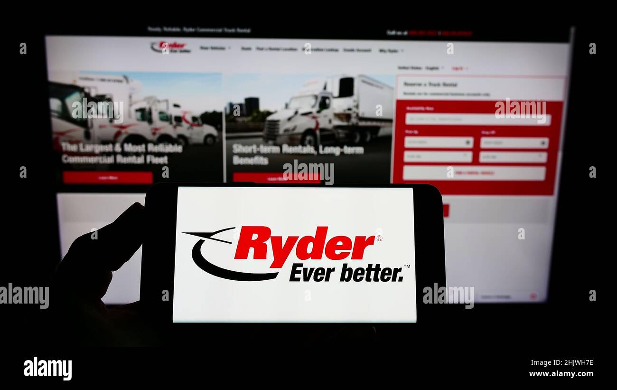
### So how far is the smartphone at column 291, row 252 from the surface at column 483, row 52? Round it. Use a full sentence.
Between the smartphone at column 291, row 252 and the surface at column 483, row 52, the distance is 27 cm.

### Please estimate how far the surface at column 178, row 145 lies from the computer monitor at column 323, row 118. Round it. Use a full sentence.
The 3D distance between the surface at column 178, row 145 and the computer monitor at column 323, row 118 comes to 13 cm.

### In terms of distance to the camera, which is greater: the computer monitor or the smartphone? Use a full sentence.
Of the computer monitor and the smartphone, the more remote from the camera is the computer monitor.

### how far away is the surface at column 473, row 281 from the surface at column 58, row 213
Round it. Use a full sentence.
A string stretched from the surface at column 58, row 213 to the surface at column 473, row 281 would measure 40 cm.

